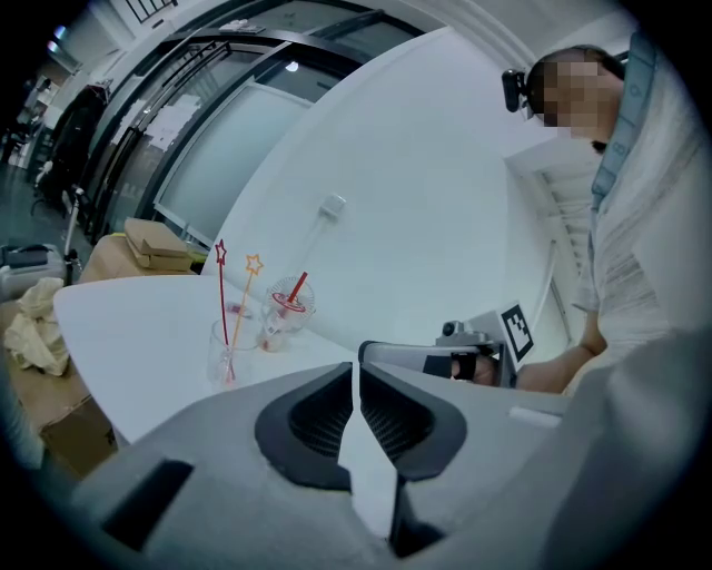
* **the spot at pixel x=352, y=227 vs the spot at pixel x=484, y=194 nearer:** spot at pixel x=352, y=227
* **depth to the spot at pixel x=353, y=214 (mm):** 707
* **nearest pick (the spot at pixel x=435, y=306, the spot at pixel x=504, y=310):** spot at pixel x=504, y=310
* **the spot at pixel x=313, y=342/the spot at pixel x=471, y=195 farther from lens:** spot at pixel x=471, y=195
